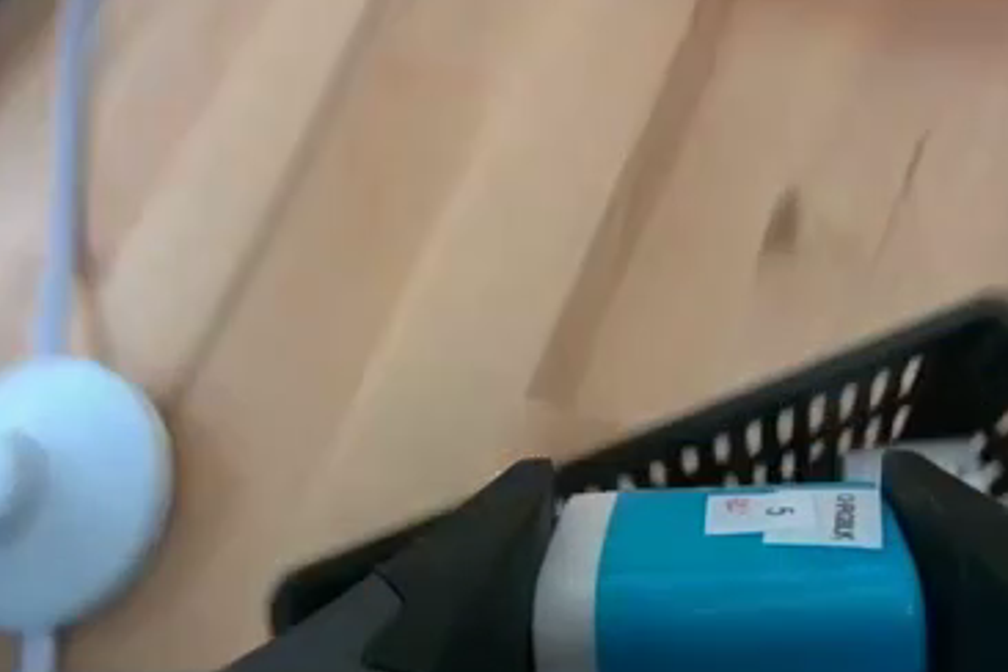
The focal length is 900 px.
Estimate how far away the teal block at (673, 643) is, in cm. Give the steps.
Physical span ≈ 3.3 cm
Endpoints: (536, 647), (924, 638)
Span in pixels = sqrt((924 - 536)^2 + (647 - 638)^2) = 388 px
Depth = focal length * physical span / span in pixels = 900 * 3.3 / 388 = 7.7 cm
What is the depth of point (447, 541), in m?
0.08
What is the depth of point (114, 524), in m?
0.22
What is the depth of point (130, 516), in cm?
21.8
